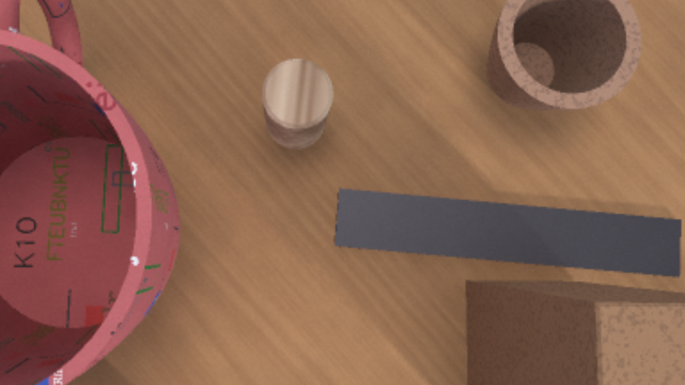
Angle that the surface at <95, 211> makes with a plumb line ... 90°
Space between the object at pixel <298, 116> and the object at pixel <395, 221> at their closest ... 0.020 meters
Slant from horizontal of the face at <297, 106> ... 0°
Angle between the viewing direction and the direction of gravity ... 6°
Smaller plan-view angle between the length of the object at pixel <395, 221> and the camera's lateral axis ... 5°
